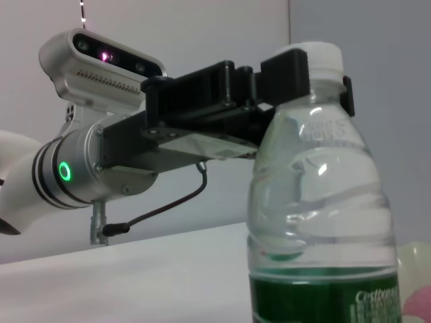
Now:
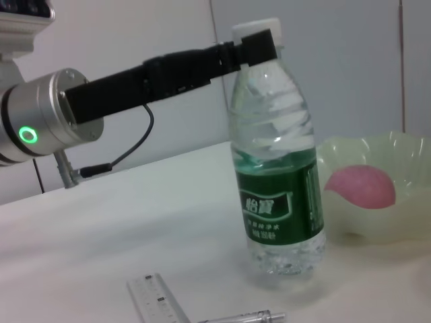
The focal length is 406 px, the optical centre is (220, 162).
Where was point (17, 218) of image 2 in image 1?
[79, 273]
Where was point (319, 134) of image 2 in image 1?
[395, 228]
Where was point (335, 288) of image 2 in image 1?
out of view
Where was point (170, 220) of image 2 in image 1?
[230, 305]
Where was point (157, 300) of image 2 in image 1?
out of view
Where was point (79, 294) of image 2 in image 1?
out of view
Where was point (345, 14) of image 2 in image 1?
out of view
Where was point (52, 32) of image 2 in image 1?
hidden
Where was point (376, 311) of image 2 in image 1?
out of view
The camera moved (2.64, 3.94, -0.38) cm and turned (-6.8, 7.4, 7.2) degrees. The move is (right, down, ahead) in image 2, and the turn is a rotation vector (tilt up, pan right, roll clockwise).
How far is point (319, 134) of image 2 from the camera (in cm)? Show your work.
Match in image 1: (395, 228)
Lens distortion: small
Corrected for the turn = (395, 228) rotated by (6.8, -7.4, -7.2) degrees = (338, 159)
Parallax in y = 159 − 134 = 25 px
Pixels from centre = 159 − 162 = -3 px
Depth = (focal length × move down − pixels from centre × move ahead) / parallax = (406 × 3.94 − (-3) × (-0.38)) / 25 = (1599.64 − 1.14) / 25 = 1598.5 / 25 = 63.9 cm
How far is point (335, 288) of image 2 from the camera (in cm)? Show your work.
Match in image 1: out of view, so can't triangulate
Depth by eye ≈ 31.7 cm
